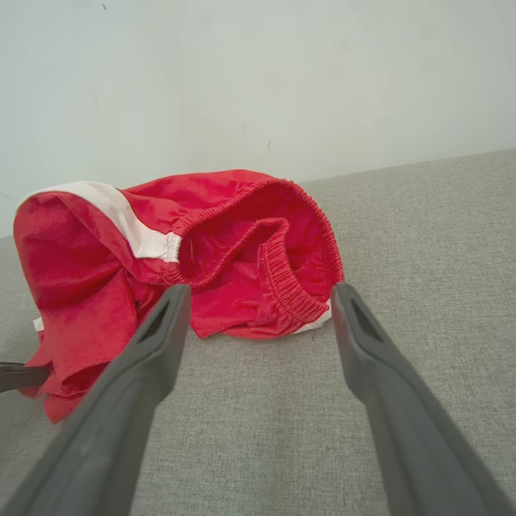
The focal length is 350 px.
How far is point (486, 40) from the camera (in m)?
0.450
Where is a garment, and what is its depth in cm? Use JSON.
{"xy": [215, 244], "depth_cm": 24.1}
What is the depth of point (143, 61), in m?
0.518
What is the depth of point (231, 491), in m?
0.170
